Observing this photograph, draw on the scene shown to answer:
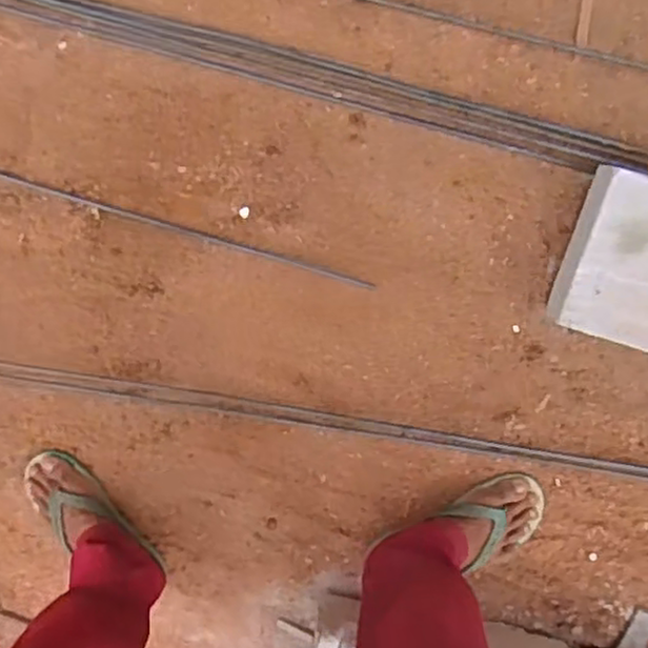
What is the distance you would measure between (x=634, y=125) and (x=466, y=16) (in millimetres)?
248

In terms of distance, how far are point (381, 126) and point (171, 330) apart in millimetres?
387

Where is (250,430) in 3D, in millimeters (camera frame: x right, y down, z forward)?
(-101, 146, 1011)

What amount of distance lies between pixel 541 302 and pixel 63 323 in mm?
641

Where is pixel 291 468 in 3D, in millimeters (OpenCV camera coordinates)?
(-45, 200, 1022)

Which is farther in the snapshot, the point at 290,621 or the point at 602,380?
the point at 290,621

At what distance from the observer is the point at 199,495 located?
105.1 cm

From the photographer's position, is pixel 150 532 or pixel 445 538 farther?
pixel 150 532

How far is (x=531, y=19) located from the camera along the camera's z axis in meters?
0.893

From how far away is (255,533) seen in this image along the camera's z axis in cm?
105.5

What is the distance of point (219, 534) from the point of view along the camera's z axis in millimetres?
1060

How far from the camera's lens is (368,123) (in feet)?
3.000

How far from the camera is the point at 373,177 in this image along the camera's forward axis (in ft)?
3.057

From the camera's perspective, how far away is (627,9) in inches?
34.98

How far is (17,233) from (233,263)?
0.989ft

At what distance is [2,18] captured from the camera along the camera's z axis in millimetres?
944

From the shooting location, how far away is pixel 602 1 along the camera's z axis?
88.9 cm

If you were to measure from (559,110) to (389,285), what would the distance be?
0.994ft

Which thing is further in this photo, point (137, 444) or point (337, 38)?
point (137, 444)

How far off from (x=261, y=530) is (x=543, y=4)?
791 millimetres

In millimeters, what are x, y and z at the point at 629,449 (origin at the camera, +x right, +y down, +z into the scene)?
(404, 166, 989)
